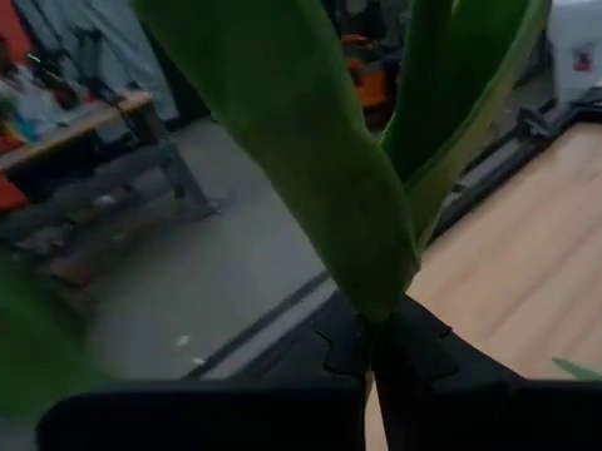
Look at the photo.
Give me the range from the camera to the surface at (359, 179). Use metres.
0.07 m.
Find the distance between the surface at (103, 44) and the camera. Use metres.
3.66 m.
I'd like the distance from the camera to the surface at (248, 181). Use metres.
3.11 m.
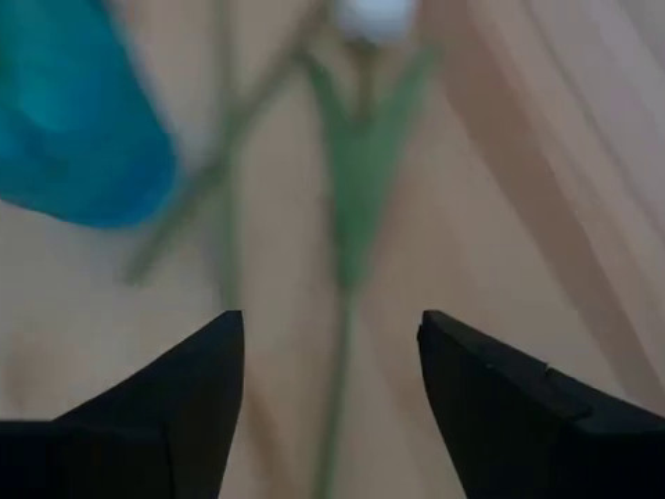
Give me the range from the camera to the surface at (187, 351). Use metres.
0.08 m.
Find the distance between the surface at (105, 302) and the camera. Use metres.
0.17 m.
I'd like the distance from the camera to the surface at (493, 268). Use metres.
0.17 m.
